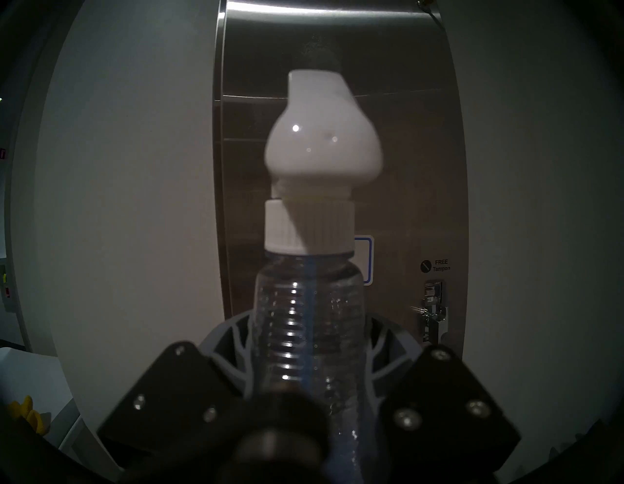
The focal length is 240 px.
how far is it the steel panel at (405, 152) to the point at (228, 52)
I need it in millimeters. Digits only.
232

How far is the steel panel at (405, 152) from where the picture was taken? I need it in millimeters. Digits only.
272

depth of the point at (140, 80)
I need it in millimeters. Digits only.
248

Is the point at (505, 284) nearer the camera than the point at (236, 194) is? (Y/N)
N

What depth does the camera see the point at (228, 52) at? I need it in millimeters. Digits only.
230

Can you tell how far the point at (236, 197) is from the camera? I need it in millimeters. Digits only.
245

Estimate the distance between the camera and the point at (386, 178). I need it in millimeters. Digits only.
270

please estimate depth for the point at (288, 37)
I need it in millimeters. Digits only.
239

